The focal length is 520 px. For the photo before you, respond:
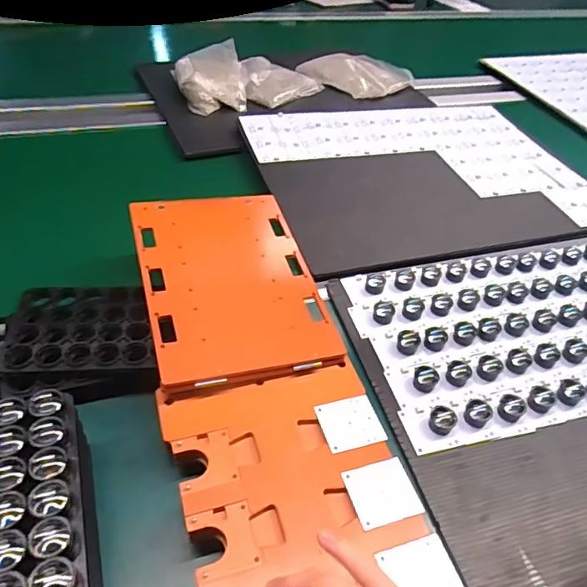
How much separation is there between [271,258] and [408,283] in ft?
0.528

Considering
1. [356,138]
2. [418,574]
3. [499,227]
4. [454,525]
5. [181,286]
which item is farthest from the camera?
[356,138]

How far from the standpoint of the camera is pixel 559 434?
46.1cm

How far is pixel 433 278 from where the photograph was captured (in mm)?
583

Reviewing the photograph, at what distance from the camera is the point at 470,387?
48.3cm

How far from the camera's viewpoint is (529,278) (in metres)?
0.605

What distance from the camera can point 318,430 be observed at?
41.1 centimetres

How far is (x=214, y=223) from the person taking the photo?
0.544 meters

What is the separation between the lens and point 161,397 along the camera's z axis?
16.51 inches

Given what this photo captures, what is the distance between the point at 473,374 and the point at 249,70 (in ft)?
2.381

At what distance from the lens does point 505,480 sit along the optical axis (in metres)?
0.426

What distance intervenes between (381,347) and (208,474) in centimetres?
21.6

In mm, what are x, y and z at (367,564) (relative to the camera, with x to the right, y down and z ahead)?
(43, 157, 299)

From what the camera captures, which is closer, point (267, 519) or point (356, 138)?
point (267, 519)

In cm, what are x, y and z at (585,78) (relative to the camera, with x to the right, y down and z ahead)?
(61.2, -45.0, 108.2)

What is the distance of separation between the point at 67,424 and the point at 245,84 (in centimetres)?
68.8

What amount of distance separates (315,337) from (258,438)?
10.7 centimetres

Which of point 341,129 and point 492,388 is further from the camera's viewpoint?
point 341,129

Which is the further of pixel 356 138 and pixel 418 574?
pixel 356 138

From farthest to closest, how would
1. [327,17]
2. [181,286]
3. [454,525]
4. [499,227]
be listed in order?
1. [327,17]
2. [499,227]
3. [181,286]
4. [454,525]

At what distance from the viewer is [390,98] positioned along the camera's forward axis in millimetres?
944

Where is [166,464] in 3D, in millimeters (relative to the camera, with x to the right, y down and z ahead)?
(-103, 139, 418)

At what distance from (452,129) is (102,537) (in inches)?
30.06
